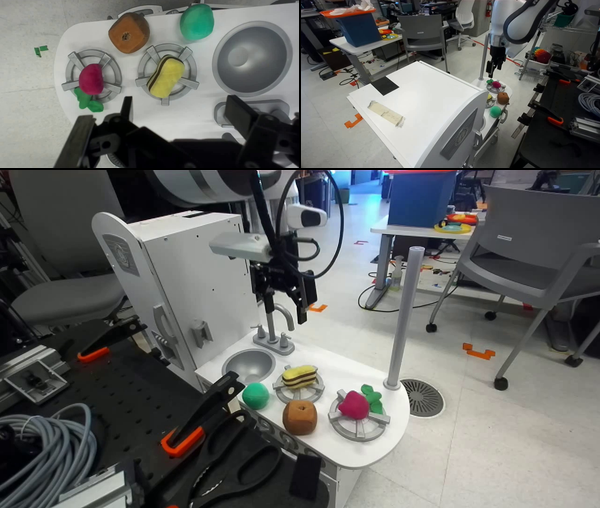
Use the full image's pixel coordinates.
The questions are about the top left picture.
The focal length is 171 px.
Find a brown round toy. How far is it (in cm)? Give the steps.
Position in the image: (129, 32)
Edges: (114, 45), (146, 20)
Span in the image = √((146 - 114)² + (45 - 20)²) = 41 px
Actual span ≈ 8.5 cm
Depth = focal length × actual span / span in the image = 171 × 8.5 / 41 = 35.5 cm
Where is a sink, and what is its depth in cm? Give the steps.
Position in the image: (254, 79)
Edges: (233, 28), (270, 89)
Span in the image = √((270 - 233)² + (89 - 28)²) = 71 px
Actual span ≈ 16.4 cm
Depth = focal length × actual span / span in the image = 171 × 16.4 / 71 = 39.5 cm
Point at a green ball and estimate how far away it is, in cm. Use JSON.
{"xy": [197, 22], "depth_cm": 32.1}
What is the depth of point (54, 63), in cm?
42.0
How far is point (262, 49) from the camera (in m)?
0.38
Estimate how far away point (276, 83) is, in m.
0.39
